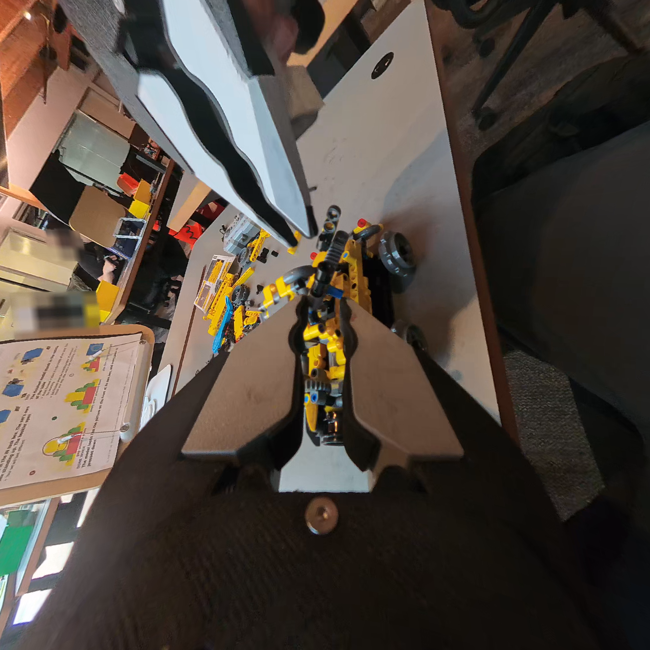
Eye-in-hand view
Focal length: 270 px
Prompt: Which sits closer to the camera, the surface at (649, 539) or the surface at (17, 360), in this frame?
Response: the surface at (649, 539)

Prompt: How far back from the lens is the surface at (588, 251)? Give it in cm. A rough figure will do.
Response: 23 centimetres

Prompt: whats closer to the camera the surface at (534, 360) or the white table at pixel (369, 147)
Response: the white table at pixel (369, 147)

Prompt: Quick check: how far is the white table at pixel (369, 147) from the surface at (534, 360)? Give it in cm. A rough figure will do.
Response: 69 centimetres

